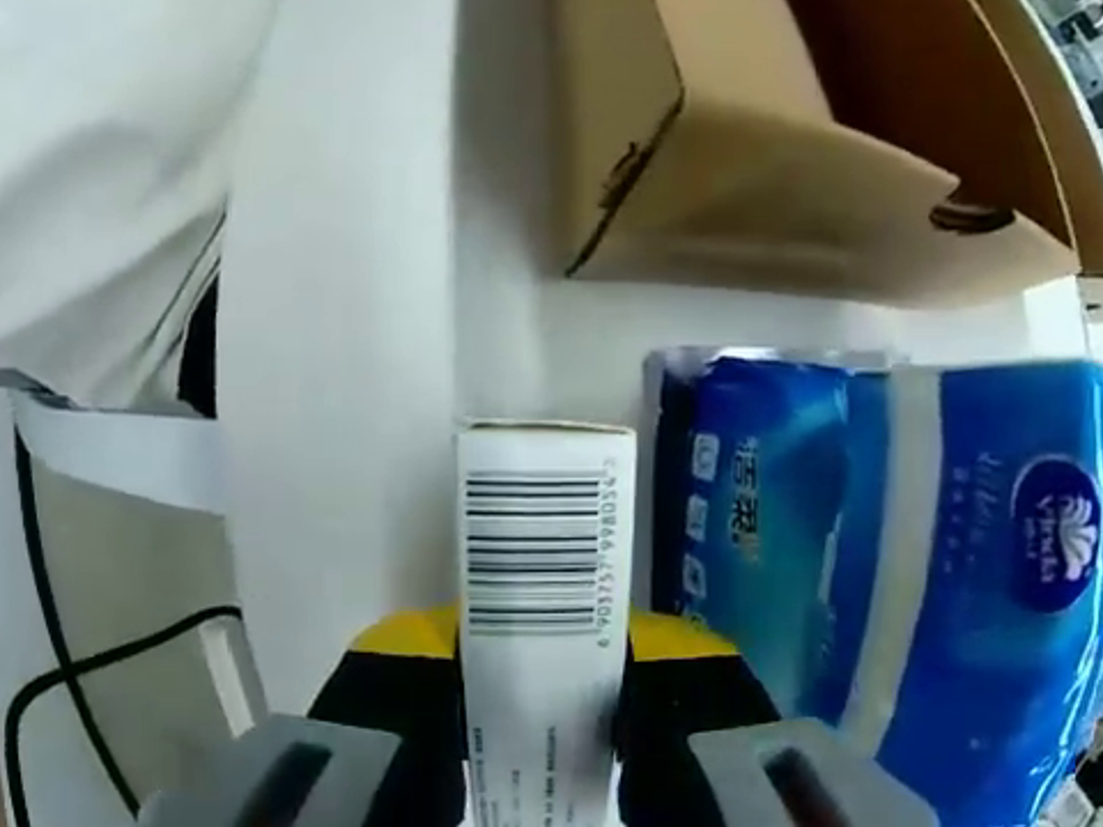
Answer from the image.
| line length the barcode label at (529,518) to the blue plastic-wrapped soft tissue pack at (913,540) | 2.4 inches. |
| the barcode label at (529,518) est. width | 0.8 inches. |
| distance camera to the barcode label at (529,518) | 2.9 inches. |
